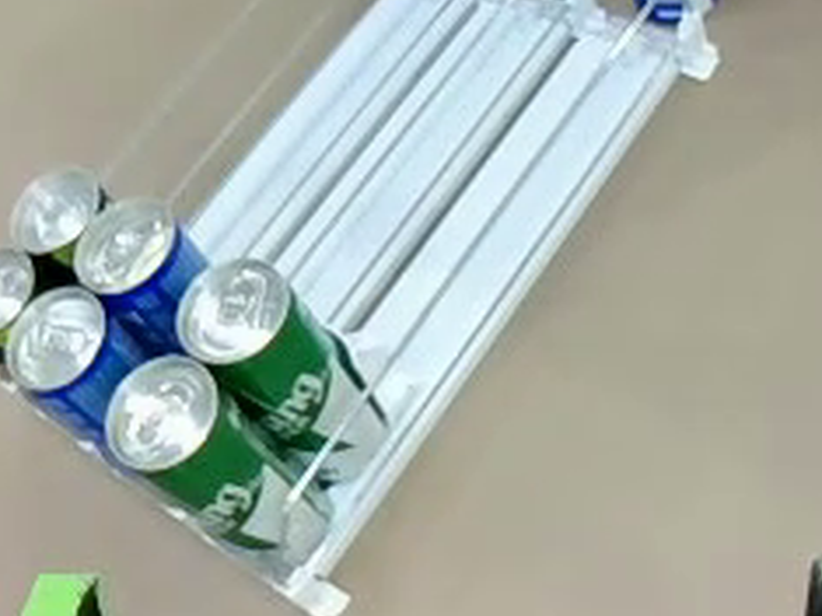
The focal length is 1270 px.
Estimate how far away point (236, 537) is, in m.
0.56
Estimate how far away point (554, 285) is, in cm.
65.9
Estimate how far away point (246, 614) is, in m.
0.60
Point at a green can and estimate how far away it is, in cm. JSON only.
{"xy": [243, 327], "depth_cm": 52.0}
